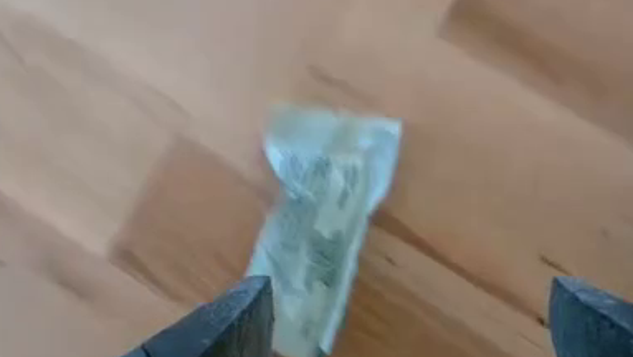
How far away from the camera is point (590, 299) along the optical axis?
88 millimetres

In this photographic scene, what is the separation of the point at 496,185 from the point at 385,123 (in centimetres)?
3.1

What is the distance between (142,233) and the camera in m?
0.146

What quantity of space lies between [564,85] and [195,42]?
9.3 centimetres

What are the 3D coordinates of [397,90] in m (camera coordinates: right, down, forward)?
(0.020, -0.022, 0.133)

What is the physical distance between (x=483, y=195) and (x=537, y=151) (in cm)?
1.7

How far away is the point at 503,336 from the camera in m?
0.125

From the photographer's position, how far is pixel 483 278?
0.416 feet

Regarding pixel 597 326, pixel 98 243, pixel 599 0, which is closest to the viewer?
pixel 597 326

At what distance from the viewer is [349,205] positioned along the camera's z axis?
133mm

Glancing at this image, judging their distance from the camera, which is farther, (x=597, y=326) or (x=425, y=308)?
(x=425, y=308)

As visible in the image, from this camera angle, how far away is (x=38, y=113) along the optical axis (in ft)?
0.502

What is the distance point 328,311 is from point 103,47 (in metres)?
0.092

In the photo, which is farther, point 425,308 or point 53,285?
point 53,285

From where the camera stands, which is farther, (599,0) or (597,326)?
(599,0)

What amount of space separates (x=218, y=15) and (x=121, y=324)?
0.279 ft

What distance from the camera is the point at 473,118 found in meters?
0.129

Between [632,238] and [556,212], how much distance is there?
0.019 m

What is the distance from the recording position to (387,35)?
134 mm

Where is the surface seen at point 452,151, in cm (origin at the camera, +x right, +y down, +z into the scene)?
(3.3, -0.7, 12.9)

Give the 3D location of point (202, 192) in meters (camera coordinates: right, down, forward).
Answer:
(-0.029, 0.004, 0.143)

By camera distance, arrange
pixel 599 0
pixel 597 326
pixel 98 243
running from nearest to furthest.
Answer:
pixel 597 326 → pixel 599 0 → pixel 98 243

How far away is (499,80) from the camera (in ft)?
0.419
